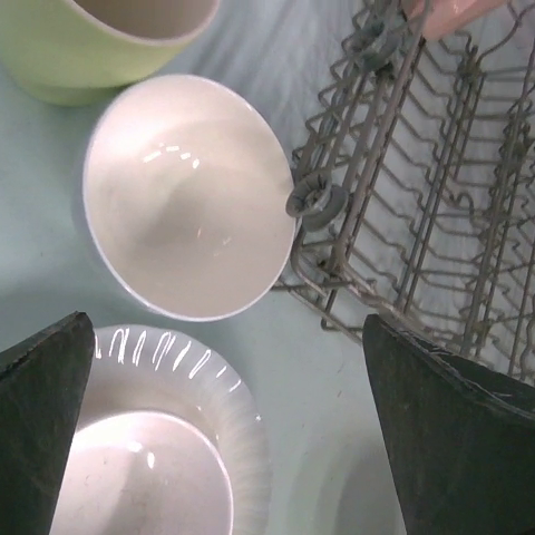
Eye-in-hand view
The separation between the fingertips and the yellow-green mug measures 11.6 centimetres.
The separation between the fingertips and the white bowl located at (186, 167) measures 15.4 centimetres.
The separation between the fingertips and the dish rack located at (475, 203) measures 44.3 centimetres.
